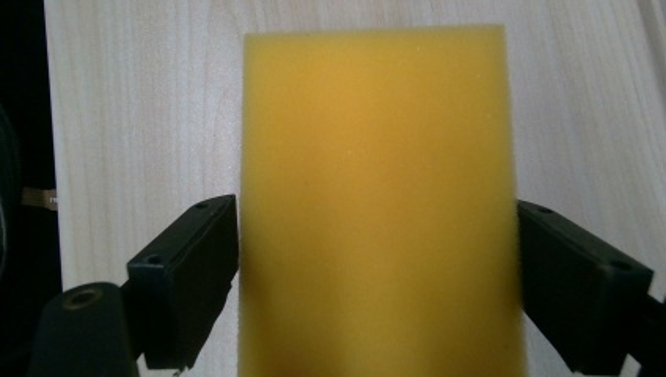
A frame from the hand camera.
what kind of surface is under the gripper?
A pale surface with a light wood-grain pattern.

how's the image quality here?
It's somewhat dim and a bit soft and grainy, but the main shapes are still clear.

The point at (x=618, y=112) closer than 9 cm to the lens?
No

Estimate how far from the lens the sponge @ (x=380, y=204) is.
7.4 cm

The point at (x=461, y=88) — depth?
7.6 cm

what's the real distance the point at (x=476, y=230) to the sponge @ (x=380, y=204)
2.1 cm

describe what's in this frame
A yellow rectangular sponge-like block sits between two black gripper fingers above a light wood-grain surface, with a dark area along the left edge.

